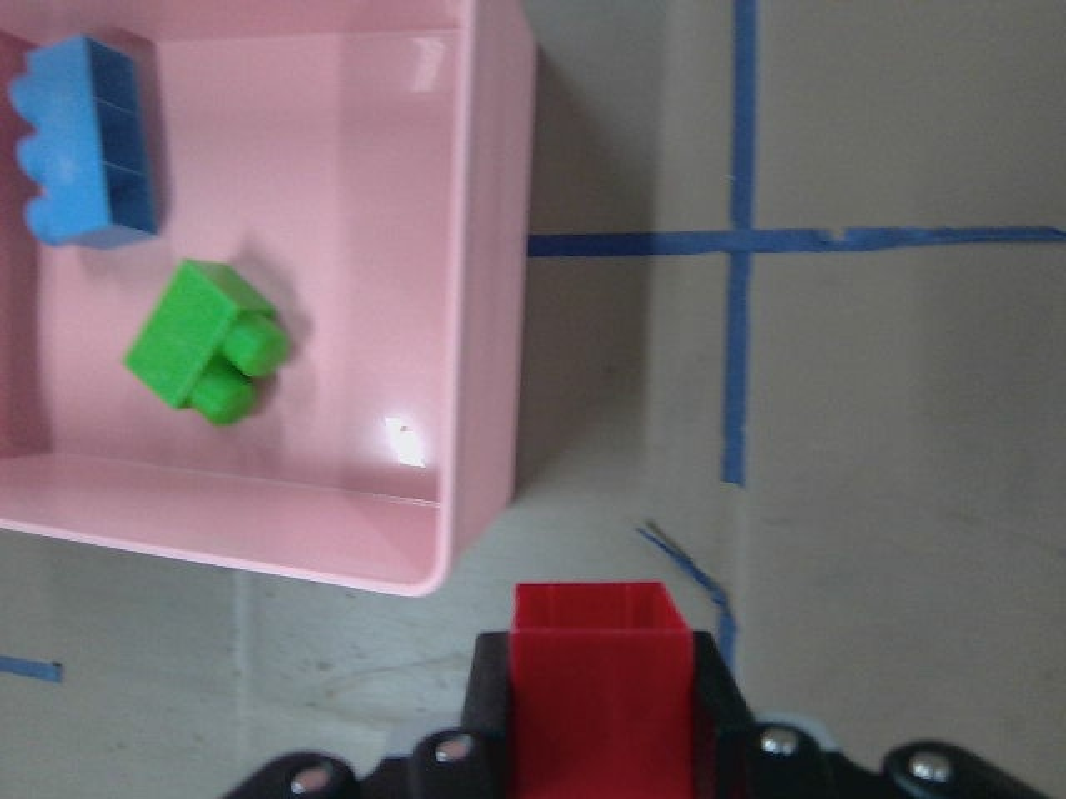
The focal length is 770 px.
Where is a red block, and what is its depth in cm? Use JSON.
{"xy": [602, 650], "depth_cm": 14.0}
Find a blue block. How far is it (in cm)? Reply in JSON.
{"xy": [75, 92], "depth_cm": 37.4}
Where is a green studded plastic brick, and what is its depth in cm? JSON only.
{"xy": [209, 337], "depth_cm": 36.0}
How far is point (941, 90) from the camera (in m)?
0.307
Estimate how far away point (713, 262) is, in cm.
33.4
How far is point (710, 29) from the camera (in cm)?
32.8
